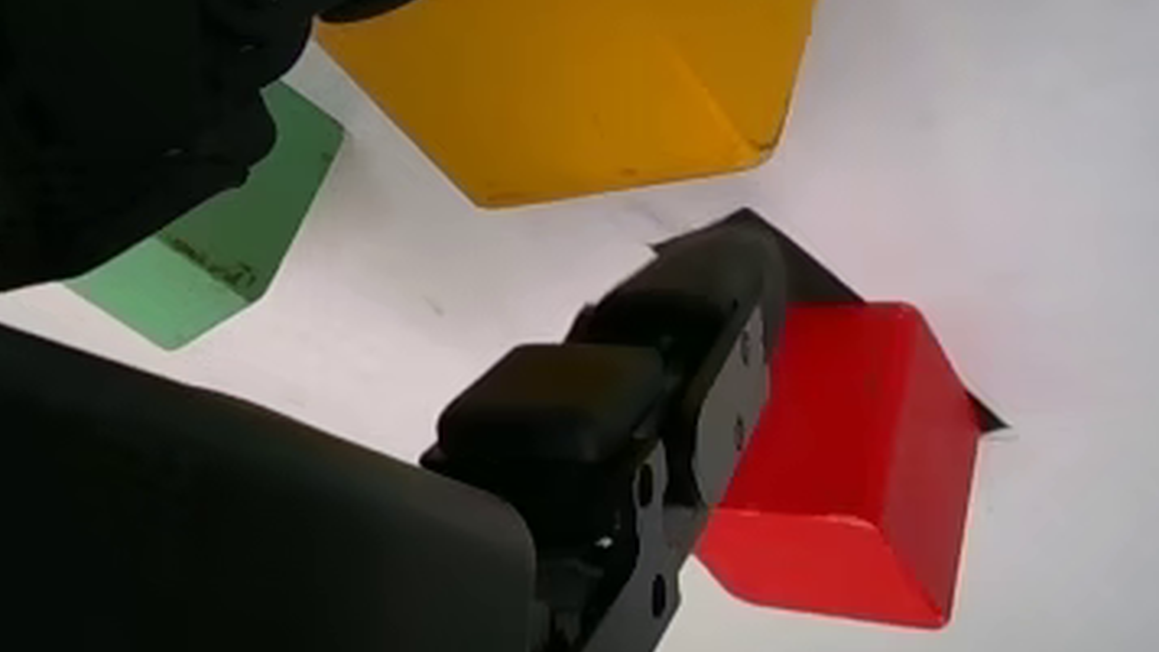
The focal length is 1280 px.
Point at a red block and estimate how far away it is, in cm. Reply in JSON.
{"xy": [848, 465], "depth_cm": 23.5}
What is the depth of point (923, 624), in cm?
25.2
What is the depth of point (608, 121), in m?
0.161
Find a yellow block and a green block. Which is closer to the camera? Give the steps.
Yellow block: pixel (611, 14), depth ≈ 14.6 cm
Green block: pixel (209, 251), depth ≈ 25.0 cm
Comparison: 14.6 < 25.0
Answer: yellow block
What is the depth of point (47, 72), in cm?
8.7
